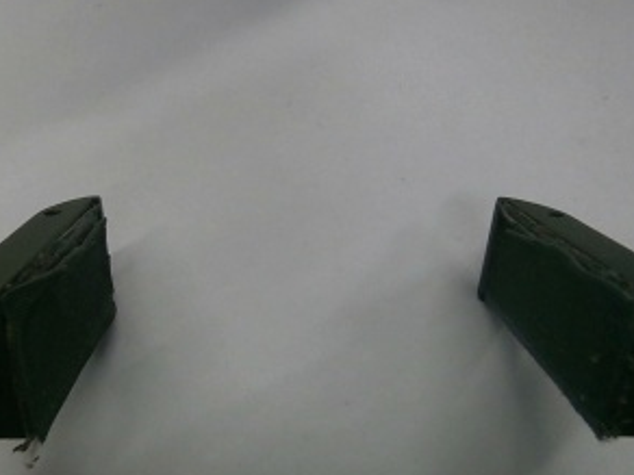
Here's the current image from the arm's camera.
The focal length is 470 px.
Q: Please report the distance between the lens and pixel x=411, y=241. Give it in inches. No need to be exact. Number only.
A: 4
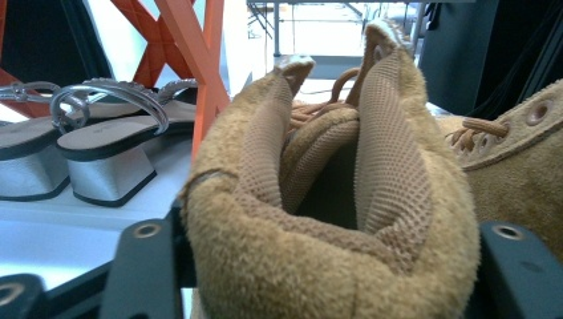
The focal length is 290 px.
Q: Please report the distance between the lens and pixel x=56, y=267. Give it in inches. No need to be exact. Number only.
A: 8
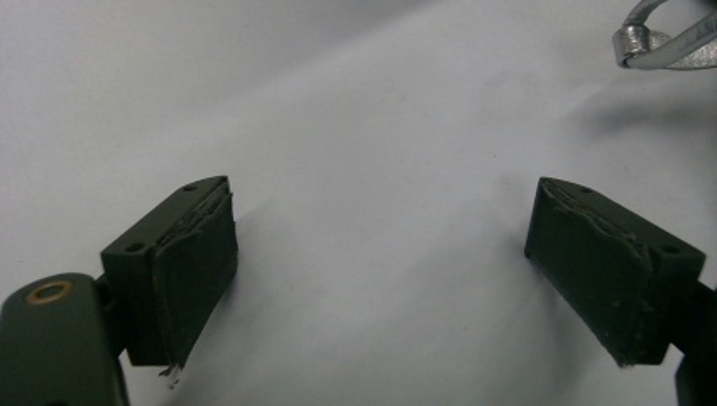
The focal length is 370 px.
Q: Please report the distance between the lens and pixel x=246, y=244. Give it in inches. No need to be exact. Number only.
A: 4
